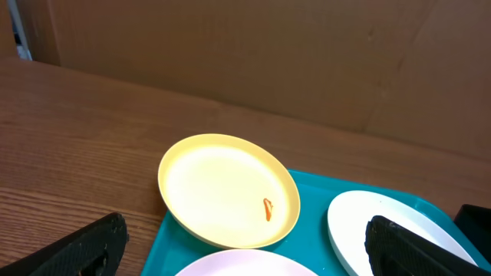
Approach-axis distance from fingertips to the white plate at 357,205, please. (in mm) 212 mm ahead.
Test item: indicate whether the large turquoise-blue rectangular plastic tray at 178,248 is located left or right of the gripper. It's left for the large turquoise-blue rectangular plastic tray at 178,248.
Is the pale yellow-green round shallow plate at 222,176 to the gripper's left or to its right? My answer: left.
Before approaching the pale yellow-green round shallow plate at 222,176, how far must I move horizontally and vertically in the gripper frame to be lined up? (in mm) The in-plane displacement from the gripper axis to the pale yellow-green round shallow plate at 222,176 amounts to 33 mm left and 130 mm down.
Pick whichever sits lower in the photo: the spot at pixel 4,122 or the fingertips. In the photo, the fingertips appear lower than the spot at pixel 4,122.
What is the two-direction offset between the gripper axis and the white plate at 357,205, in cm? Aligning the claw with the white plate at 357,205 in the gripper's own frame takes 16.1 cm right and 17.5 cm down.
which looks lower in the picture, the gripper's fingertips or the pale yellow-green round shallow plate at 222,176 In the picture, the gripper's fingertips appear lower than the pale yellow-green round shallow plate at 222,176.
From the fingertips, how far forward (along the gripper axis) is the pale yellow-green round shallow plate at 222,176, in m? Close to 0.220 m.
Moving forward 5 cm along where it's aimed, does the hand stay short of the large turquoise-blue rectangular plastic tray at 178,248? yes
